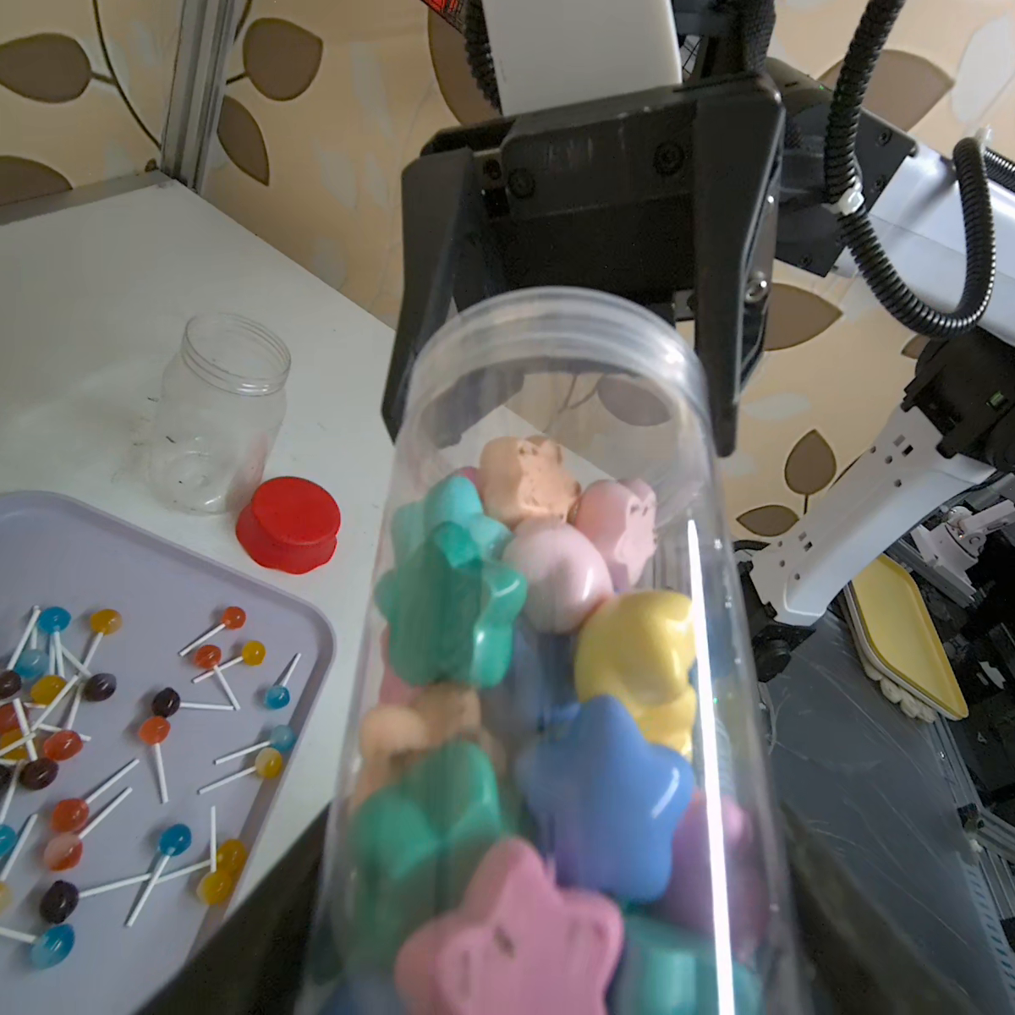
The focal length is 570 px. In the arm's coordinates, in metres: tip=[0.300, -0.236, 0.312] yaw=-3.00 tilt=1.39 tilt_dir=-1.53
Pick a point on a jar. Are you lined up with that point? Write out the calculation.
Jar: pixel (222, 399)
Going straight down, the gripper lands at: (562, 827)
Offset right in the image ≈ -0.147 m
Offset up in the image ≈ 0.278 m
Image right, in the arm's axes = (cos(yaw), sin(yaw)) = (cos(-3.00), sin(-3.00)) = (-0.990, -0.141)
Image up, in the arm's axes = (-sin(yaw), cos(yaw)) = (0.141, -0.990)
Move = offset right × image right + offset up × image up = -0.147 × (-0.990, -0.141) + 0.278 × (0.141, -0.990) = (0.185, -0.254) m
New position = tip + move = (0.300, -0.236) + (0.185, -0.254) = (0.485, -0.490) m
Length of the move = √(0.185² + (-0.254)²) = 0.314 m
Lined up (within 0.02 m)? 0.314 ≥ 0.02, so no
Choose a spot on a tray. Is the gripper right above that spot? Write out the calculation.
Tray: pixel (30, 547)
Going straight down, the gripper lands at: (562, 827)
Offset right in the image ≈ -0.210 m
Offset up in the image ≈ 0.211 m
Image right, in the arm's axes = (cos(yaw), sin(yaw)) = (cos(-3.00), sin(-3.00)) = (-0.990, -0.141)
Image up, in the arm's axes = (-sin(yaw), cos(yaw)) = (0.141, -0.990)
Move = offset right × image right + offset up × image up = -0.210 × (-0.990, -0.141) + 0.211 × (0.141, -0.990) = (0.238, -0.179) m
New position = tip + move = (0.300, -0.236) + (0.238, -0.179) = (0.538, -0.415) m
Length of the move = √(0.238² + (-0.179)²) = 0.298 m
Lined up (within 0.02 m)? 0.298 ≥ 0.02, so no
